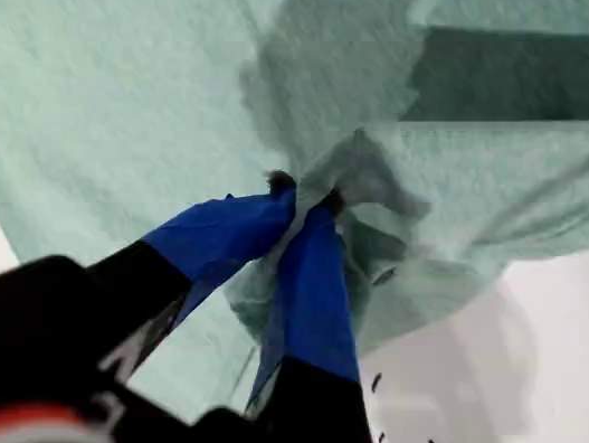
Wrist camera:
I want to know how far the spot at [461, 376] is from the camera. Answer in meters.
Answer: 0.209
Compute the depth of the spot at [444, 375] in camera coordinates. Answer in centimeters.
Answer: 21.2
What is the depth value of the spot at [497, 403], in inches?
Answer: 8.1
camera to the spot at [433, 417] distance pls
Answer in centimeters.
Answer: 22.3
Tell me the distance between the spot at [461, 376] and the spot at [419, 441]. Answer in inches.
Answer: 1.7
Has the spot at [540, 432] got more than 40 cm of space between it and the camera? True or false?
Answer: false
